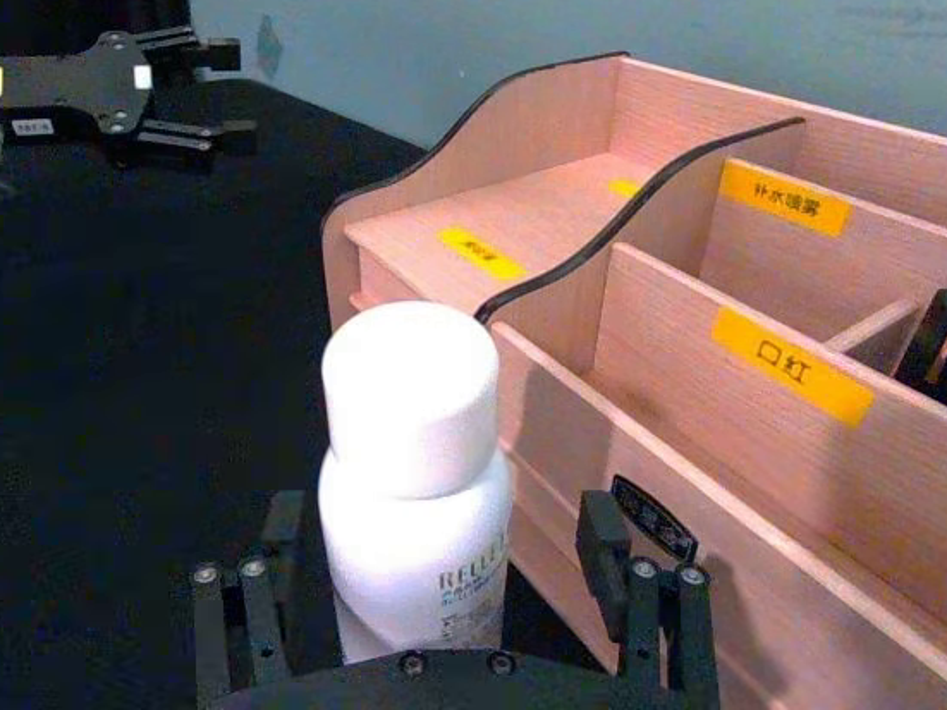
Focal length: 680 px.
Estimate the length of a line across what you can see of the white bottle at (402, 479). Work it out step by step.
Physical size ≈ 4.1 cm
Endpoints: (319, 488), (507, 469)
Size in pixels = √((507 − 319)² + (488 − 469)²) = 189 px
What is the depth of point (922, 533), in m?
0.18
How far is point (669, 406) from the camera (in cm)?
25.2
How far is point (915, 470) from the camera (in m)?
0.18
